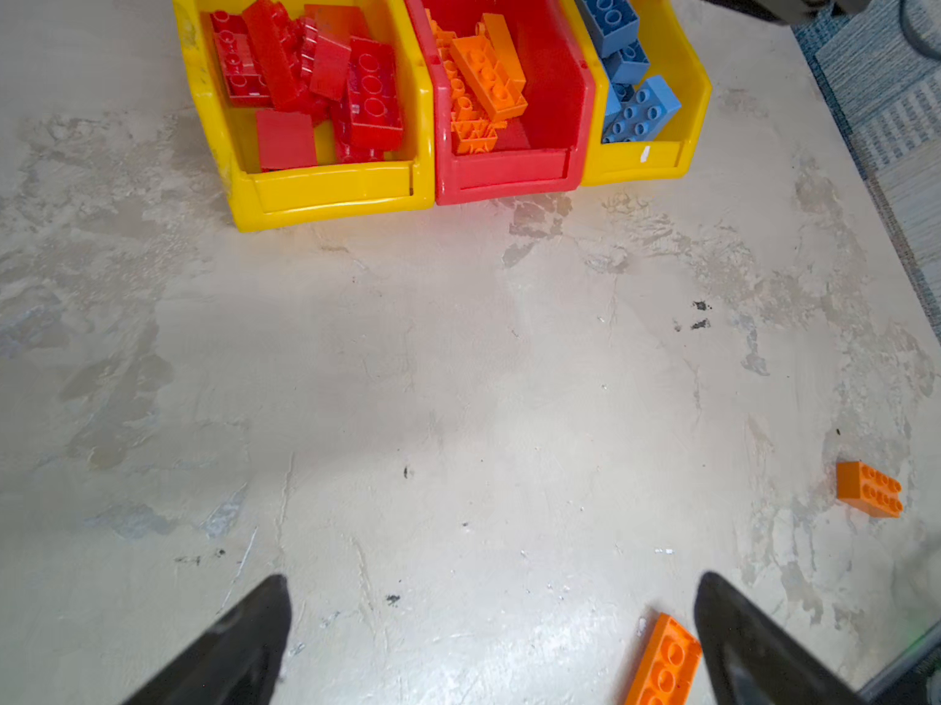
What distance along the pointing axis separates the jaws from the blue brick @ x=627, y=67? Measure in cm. 35.9 centimeters
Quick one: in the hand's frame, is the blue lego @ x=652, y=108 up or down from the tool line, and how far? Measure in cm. 10.6 centimeters up
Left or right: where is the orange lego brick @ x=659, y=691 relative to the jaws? right
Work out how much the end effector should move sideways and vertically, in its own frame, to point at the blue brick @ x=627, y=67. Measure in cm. 11.5 centimeters to the right / 13.6 centimeters up
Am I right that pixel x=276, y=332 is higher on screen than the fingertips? yes
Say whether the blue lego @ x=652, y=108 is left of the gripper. no
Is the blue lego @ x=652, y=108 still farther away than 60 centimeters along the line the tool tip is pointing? no
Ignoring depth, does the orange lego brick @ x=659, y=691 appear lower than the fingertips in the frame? yes
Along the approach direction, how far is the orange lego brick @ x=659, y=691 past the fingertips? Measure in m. 0.079 meters
